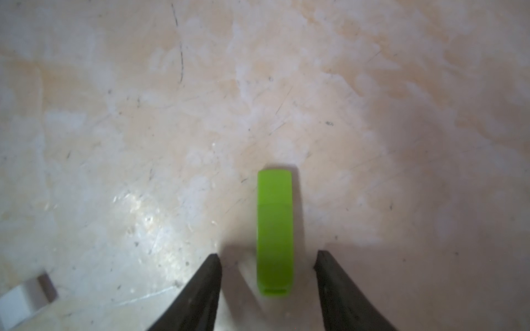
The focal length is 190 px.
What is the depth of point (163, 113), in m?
0.107
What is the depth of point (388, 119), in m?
0.104
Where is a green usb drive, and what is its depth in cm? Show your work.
Location: (275, 186)
Opposite edges: (257, 232), (293, 232)
Size in pixels = 293 − 257 = 36 px
Actual size ≈ 1.8 cm
Depth = focal length × actual size / size in pixels = 190 × 1.8 / 36 = 9.5 cm
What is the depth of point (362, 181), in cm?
10.1
